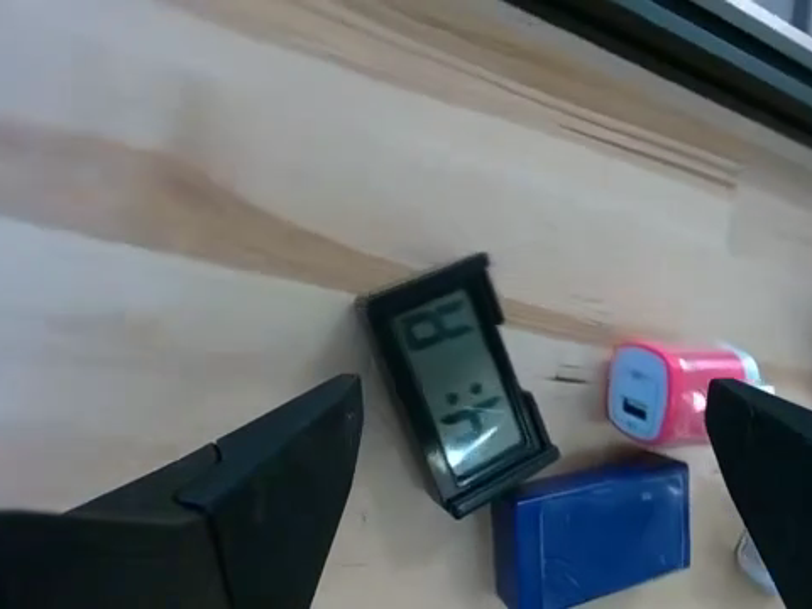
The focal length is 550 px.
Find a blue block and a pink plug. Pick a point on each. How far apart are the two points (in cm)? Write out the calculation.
Blue block: pixel (592, 532), depth ≈ 15.6 cm
Pink plug: pixel (665, 388), depth ≈ 15.4 cm
Offset across the image ≈ 4.6 cm
Depth offset = 15.6 - 15.4 = 0.2 cm
Total distance = √(offset across the image² + depth offset²) = √(4.6² + 0.2²) = 4.6 cm
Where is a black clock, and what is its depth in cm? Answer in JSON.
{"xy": [455, 381], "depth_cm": 14.5}
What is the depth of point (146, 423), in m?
0.13
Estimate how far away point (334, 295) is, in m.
0.14
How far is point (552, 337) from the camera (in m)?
0.17
